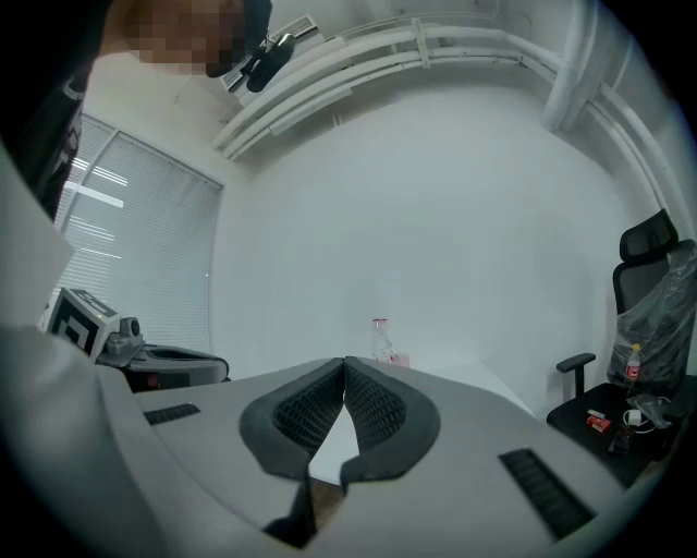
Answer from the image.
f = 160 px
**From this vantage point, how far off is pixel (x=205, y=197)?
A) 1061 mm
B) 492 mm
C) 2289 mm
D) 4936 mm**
A

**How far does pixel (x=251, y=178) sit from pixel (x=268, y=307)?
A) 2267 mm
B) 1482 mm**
B

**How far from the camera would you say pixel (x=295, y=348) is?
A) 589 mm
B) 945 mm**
B

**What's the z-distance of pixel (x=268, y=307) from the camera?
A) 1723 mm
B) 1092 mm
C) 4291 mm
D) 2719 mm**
B

